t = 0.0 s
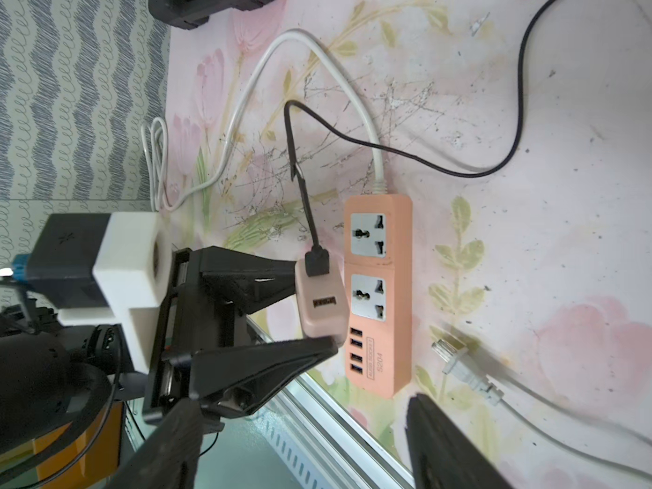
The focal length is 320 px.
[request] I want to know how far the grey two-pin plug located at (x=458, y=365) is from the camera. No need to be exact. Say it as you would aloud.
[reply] Twenty-four centimetres
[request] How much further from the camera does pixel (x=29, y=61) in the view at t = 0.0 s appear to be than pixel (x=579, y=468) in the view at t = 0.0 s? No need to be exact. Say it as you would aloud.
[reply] Twenty-one centimetres
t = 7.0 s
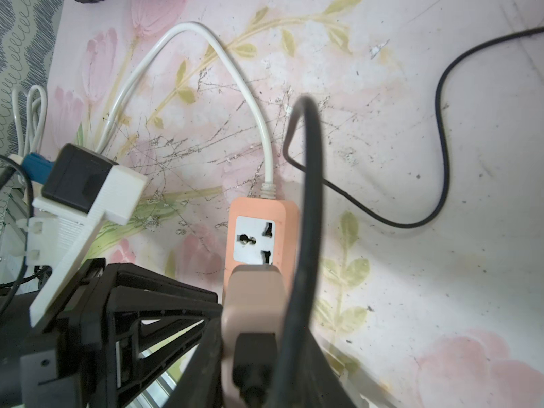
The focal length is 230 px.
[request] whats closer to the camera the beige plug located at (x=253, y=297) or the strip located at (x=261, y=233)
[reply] The beige plug
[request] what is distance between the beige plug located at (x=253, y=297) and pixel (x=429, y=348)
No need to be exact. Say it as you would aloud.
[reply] Fourteen centimetres
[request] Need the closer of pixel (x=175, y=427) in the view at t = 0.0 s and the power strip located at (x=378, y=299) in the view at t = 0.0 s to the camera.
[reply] Pixel (x=175, y=427) in the view at t = 0.0 s
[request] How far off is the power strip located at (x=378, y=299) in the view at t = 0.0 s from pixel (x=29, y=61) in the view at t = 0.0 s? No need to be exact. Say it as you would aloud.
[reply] Sixty centimetres
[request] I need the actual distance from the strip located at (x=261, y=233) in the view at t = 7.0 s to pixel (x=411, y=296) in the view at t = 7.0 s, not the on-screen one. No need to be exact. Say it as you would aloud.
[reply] Eleven centimetres
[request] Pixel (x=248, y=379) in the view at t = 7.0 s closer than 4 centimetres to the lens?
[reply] No
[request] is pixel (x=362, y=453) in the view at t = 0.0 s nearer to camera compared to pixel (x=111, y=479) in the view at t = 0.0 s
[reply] No
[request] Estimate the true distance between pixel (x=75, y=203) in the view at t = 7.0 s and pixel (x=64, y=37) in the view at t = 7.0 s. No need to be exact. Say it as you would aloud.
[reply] Forty-two centimetres
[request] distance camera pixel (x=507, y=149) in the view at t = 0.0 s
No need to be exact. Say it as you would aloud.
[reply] Twenty-three centimetres
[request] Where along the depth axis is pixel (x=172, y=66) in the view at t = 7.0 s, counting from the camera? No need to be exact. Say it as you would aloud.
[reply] Twenty-five centimetres
